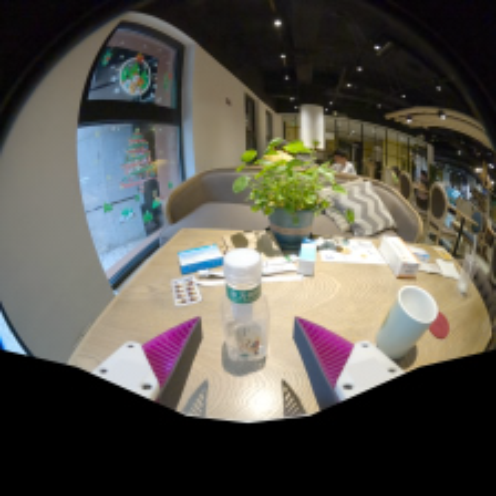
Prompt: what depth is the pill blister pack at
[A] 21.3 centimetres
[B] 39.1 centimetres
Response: [B] 39.1 centimetres

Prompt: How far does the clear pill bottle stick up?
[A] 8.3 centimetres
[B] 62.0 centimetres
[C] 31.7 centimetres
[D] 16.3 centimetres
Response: [D] 16.3 centimetres

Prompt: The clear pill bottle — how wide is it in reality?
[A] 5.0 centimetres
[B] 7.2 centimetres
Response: [A] 5.0 centimetres

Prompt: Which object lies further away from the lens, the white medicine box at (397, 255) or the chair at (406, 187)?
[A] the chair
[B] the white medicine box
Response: [A] the chair

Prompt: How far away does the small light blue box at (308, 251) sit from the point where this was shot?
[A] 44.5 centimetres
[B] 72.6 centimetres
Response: [A] 44.5 centimetres

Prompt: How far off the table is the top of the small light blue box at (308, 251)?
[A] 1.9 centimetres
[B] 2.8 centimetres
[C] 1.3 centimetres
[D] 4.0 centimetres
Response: [D] 4.0 centimetres

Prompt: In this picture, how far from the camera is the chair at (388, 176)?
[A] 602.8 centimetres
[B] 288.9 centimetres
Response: [B] 288.9 centimetres

